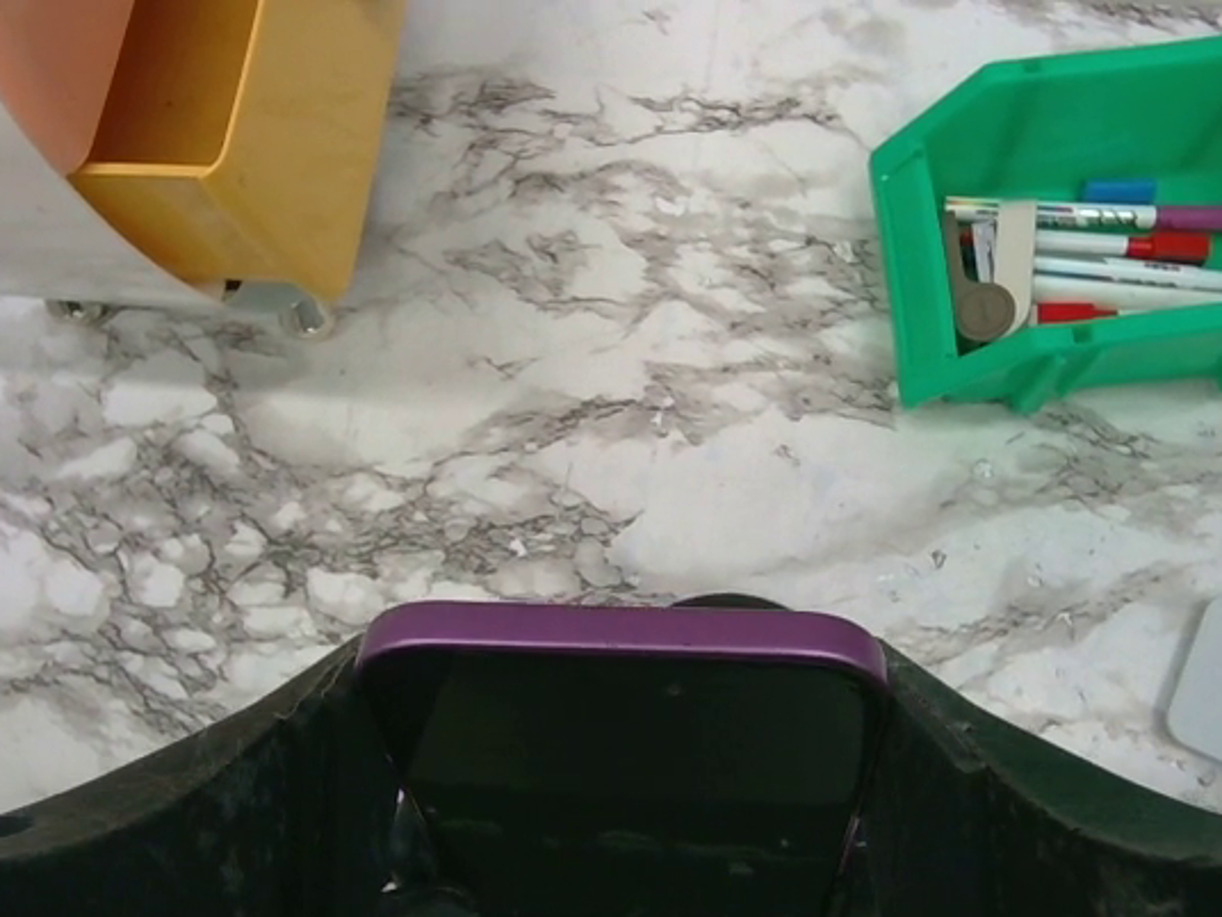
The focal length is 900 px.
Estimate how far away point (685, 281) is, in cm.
42.4
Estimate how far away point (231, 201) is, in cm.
26.7
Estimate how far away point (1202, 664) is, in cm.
36.4
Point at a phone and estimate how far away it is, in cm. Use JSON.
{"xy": [637, 783], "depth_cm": 13.2}
